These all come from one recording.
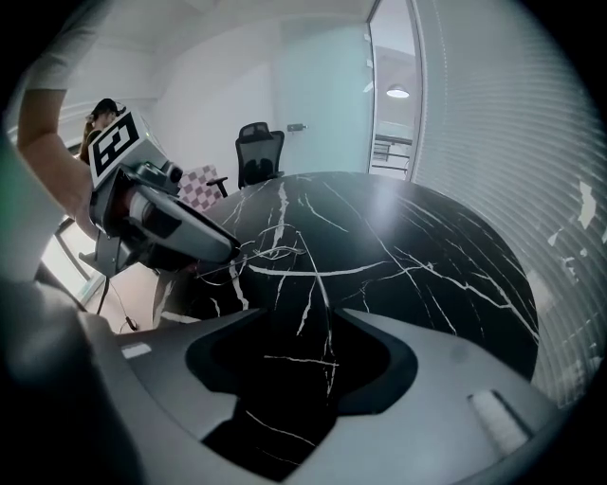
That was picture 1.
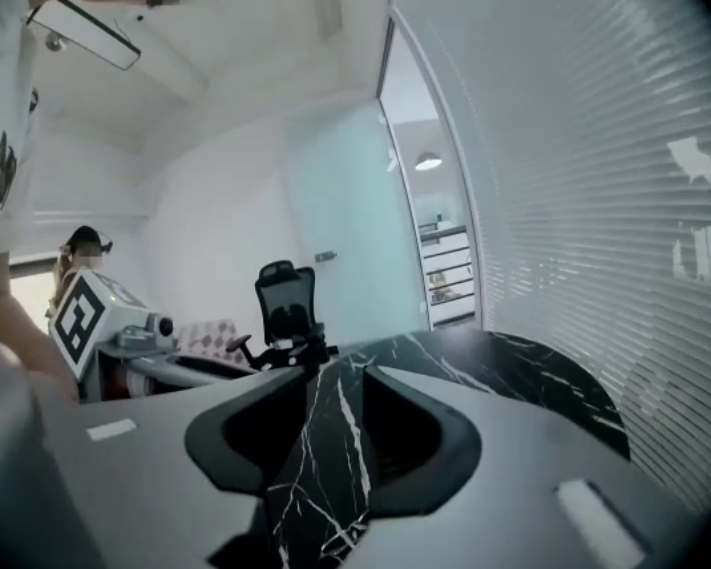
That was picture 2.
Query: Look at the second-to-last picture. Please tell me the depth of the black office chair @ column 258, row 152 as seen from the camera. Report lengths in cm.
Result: About 127 centimeters.
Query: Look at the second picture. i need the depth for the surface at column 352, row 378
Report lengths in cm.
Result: I'd say 60 centimeters.
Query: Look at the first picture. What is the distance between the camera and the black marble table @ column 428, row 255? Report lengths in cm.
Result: Maybe 17 centimeters.
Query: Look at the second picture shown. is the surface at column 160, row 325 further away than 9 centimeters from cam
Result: yes
